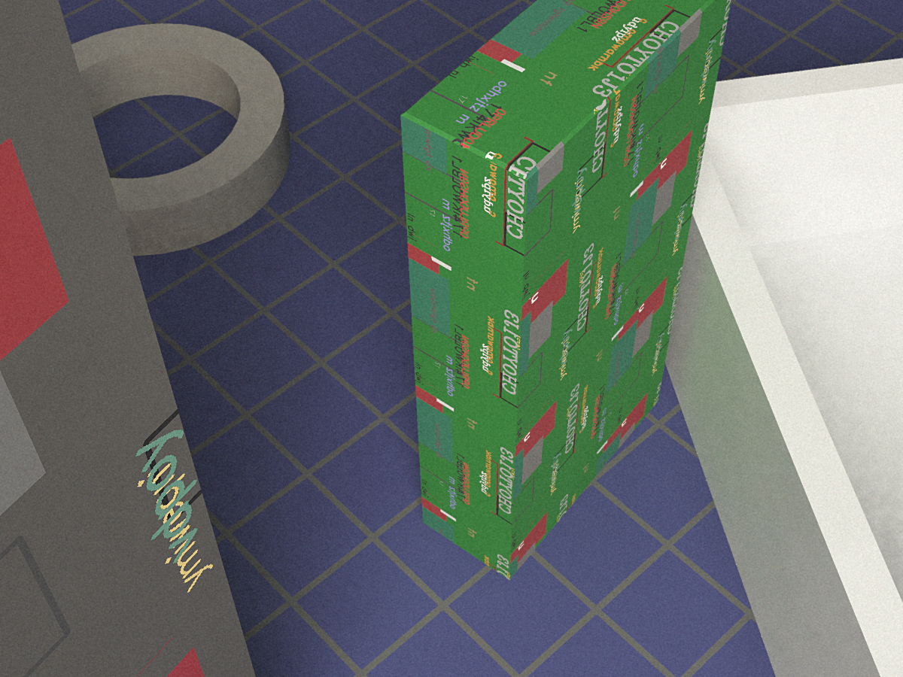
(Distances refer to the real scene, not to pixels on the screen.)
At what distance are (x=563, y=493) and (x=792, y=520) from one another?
8.1 centimetres

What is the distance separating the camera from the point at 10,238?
0.17 meters

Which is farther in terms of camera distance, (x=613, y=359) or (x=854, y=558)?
(x=613, y=359)

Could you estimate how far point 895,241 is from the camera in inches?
19.71

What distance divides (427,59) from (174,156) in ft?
0.39

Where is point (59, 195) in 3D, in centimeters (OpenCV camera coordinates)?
(-5.0, -1.8, 17.1)

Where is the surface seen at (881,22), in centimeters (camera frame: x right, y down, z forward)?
(19.1, -14.0, 58.9)

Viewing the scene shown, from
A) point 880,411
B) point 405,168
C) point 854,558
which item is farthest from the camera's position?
point 880,411

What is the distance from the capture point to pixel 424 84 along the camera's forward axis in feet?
1.86

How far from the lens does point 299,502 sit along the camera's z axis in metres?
0.43

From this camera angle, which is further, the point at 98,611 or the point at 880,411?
the point at 880,411

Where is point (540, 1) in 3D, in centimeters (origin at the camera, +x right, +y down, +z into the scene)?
(2.1, -8.1, 31.9)

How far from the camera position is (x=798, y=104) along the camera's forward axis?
448mm

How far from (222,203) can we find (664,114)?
0.724 ft

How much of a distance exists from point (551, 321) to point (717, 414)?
103 millimetres

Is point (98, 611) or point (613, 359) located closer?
point (98, 611)

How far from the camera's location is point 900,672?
1.032ft

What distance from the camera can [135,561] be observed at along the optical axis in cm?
22.9

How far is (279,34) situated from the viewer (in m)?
0.59

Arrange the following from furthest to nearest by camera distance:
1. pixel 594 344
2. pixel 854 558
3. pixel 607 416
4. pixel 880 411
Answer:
pixel 880 411
pixel 607 416
pixel 594 344
pixel 854 558

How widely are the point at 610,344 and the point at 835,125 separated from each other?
138 millimetres

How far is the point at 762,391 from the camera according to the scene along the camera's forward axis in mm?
369

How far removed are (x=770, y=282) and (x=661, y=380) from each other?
0.07 meters
